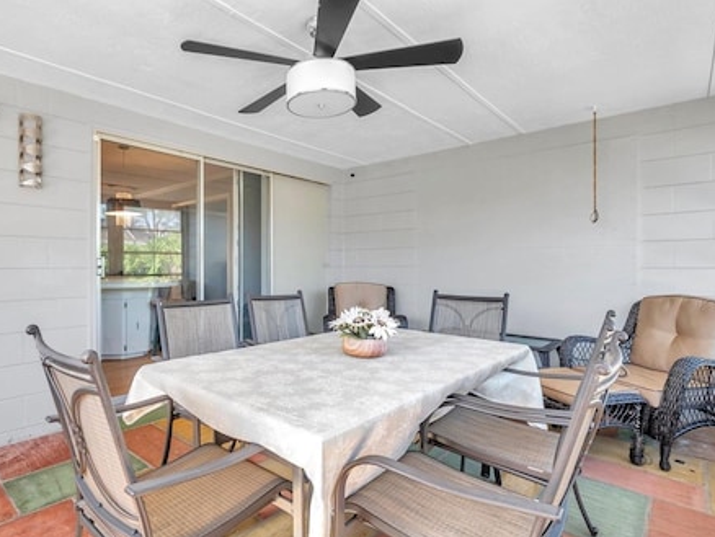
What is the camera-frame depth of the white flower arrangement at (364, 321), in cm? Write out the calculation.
Edges: (330, 321), (399, 325)
Real span parallel to the image plane ≈ 35.6 cm
Span in the image = √((399 - 330)² + (325 - 321)²) = 69 px
Focal length ≈ 420 px
Depth = focal length · real span / span in the image = 420 · 35.6 / 69 = 216.7 cm
